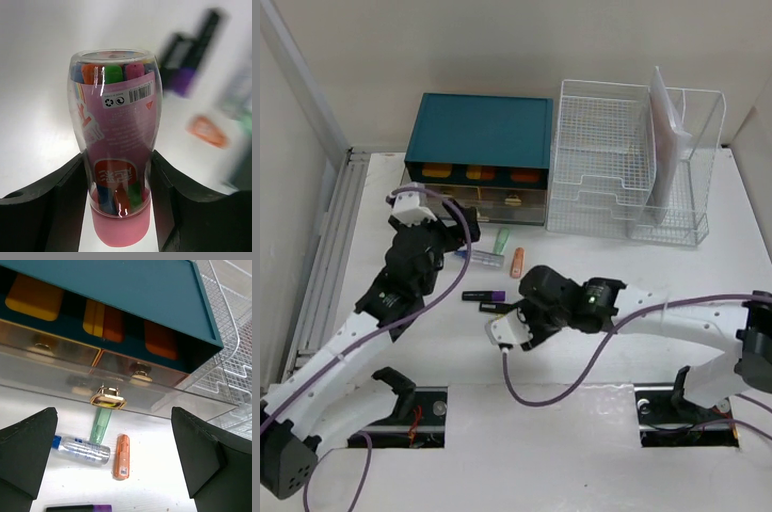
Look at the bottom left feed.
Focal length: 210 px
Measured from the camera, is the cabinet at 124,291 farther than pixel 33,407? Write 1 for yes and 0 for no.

0

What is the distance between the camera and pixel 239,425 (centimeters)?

59.7 centimeters

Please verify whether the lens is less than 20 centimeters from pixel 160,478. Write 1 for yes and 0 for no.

0

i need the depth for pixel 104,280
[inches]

10.5 inches

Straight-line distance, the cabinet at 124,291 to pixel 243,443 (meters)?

0.248 meters

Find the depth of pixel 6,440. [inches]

3.4 inches

